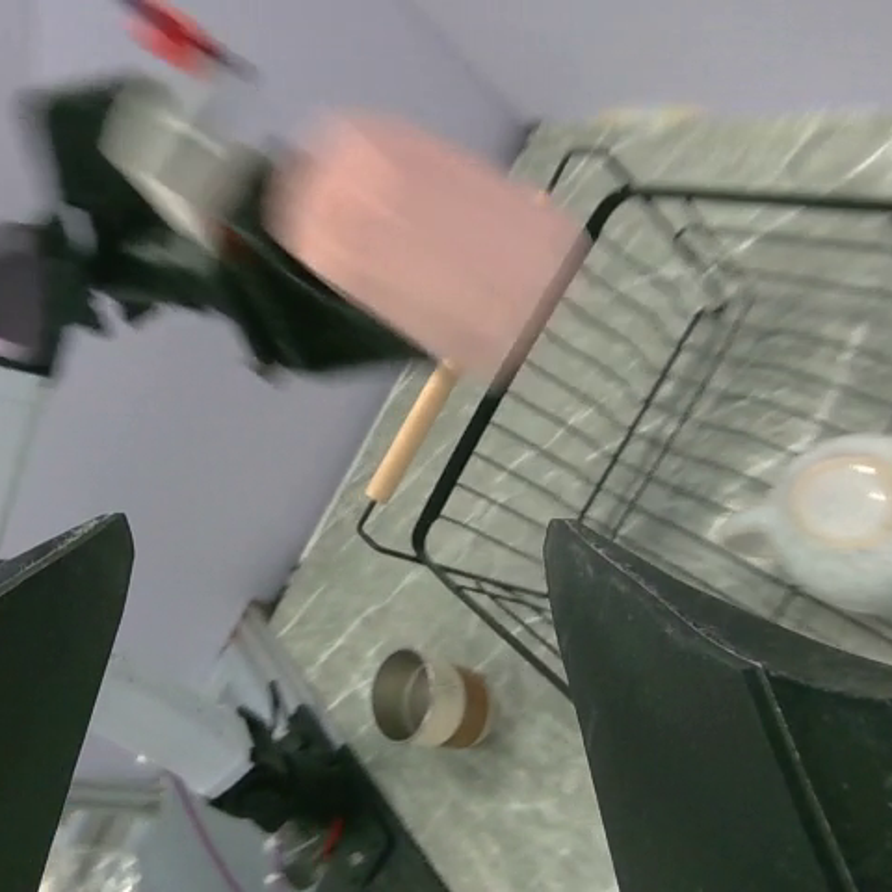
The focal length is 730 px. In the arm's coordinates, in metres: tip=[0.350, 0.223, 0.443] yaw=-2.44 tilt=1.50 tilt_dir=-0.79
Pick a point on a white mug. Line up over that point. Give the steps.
White mug: pixel (848, 521)
Going straight down, the gripper lands: right of the image
Gap right in the image ≈ 0.021 m (measured in the arm's xy plane; from this camera angle, the point appears left of the landing spot)
Gap up in the image ≈ 0.108 m
Image right, in the arm's axes = (cos(yaw), sin(yaw)) = (cos(-2.44), sin(-2.44)) = (-0.764, -0.645)
Image up, in the arm's axes = (-sin(yaw), cos(yaw)) = (0.645, -0.764)
Move = gap right * image right + gap up * image up = 0.021 * (-0.764, -0.645) + 0.108 * (0.645, -0.764) = (0.054, -0.096) m
New position = tip + move = (0.350, 0.223) + (0.054, -0.096) = (0.404, 0.127) m
Distance to move = sqrt(0.054^2 + (-0.096)^2) = 0.110 m
Lined up already (within 0.02 m)? 0.110 >= 0.02, so no
